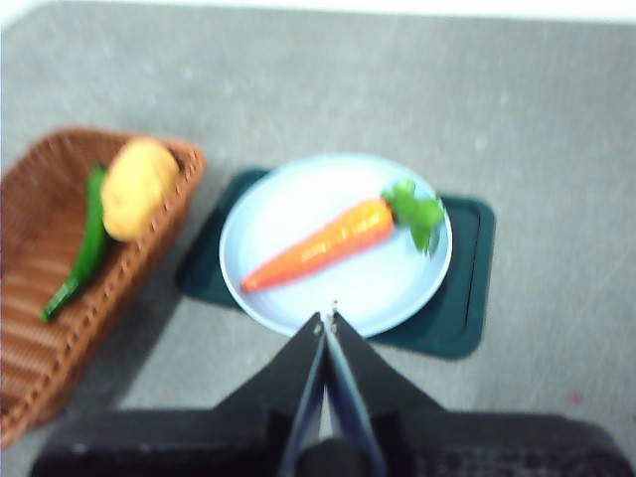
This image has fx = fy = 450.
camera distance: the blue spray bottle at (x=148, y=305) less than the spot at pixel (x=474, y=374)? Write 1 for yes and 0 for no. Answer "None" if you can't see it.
None
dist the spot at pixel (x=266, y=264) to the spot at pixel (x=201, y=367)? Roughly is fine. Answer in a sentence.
I'd say 0.10 m.
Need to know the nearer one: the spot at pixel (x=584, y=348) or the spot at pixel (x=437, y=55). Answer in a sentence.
The spot at pixel (x=584, y=348) is nearer the lens.
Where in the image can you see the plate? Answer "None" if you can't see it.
(x=289, y=199)
